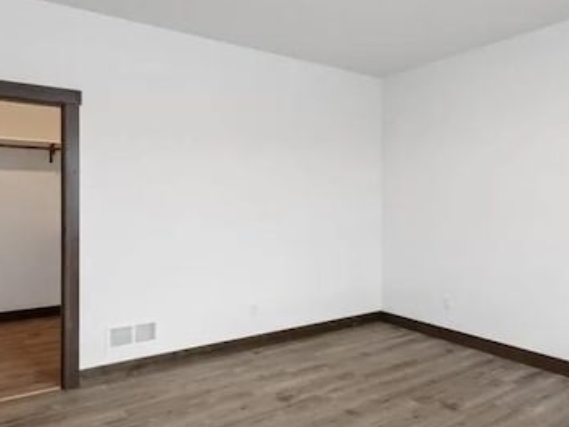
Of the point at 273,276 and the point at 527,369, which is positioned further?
the point at 273,276

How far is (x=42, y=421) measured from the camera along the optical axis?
3164 millimetres

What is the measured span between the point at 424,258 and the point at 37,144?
4505mm

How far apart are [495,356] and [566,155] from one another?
1819 millimetres

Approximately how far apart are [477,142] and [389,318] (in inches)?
85.4

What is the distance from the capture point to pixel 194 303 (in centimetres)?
426

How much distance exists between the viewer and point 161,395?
3.52 metres

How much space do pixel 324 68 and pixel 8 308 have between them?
4.46m

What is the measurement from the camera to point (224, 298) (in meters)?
4.43

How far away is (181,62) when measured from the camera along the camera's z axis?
4.13 m

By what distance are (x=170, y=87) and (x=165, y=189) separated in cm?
84

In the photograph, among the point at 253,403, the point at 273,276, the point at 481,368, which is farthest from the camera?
the point at 273,276

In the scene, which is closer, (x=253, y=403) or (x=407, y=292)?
(x=253, y=403)

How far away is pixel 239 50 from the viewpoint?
4.45 metres

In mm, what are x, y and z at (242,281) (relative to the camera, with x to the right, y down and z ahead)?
(-369, 612, 4528)

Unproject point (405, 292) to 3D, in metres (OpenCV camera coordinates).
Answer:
(1.30, 0.84, 5.19)

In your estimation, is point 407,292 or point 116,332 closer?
point 116,332

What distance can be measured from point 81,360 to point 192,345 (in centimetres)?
88

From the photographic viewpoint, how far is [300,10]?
362cm

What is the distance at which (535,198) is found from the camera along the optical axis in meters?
3.91

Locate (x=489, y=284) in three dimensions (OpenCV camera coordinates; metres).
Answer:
(1.84, 0.63, 4.31)

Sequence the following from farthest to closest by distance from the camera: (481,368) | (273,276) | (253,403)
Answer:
(273,276) > (481,368) > (253,403)

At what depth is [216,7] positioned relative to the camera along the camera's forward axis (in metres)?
3.58
